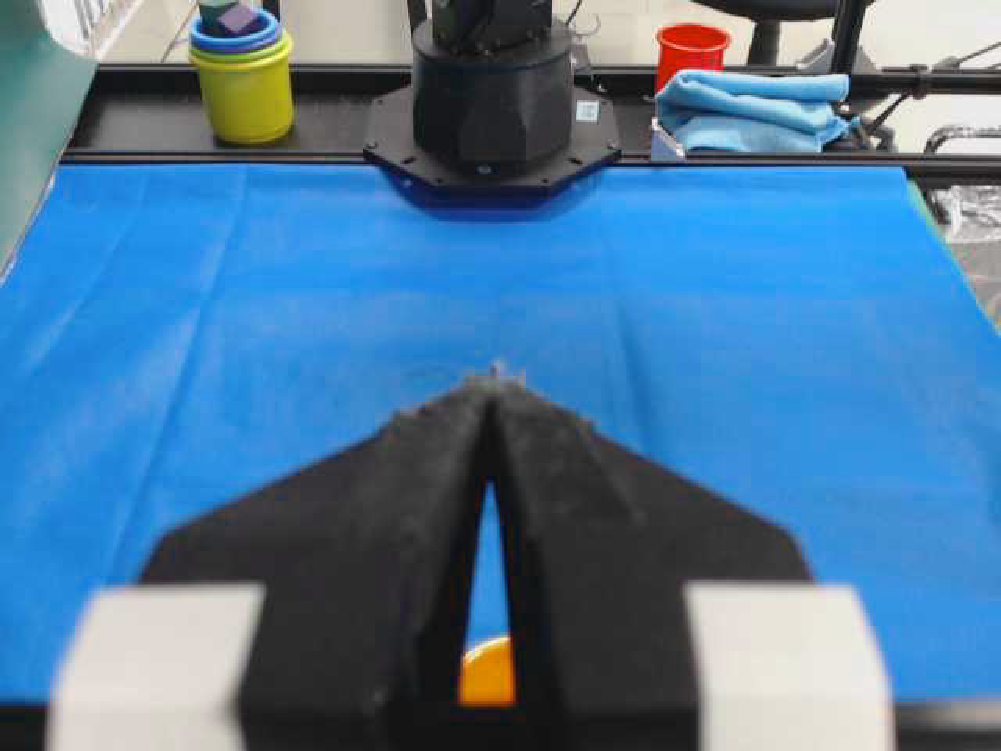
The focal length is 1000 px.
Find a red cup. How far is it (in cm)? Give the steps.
Pixel: (692, 52)
Edges: (659, 57), (724, 57)
Size in the image = 724 − 659 = 65 px
Physical size ≈ 6.0 cm
Depth = focal length × physical size ÷ size in the image = 1000 × 6.0 ÷ 65 = 92.3 cm
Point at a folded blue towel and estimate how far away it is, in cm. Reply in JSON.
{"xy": [751, 110], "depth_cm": 85.5}
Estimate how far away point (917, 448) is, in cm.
55.3
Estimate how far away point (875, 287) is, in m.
0.680
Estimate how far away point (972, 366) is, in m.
0.612
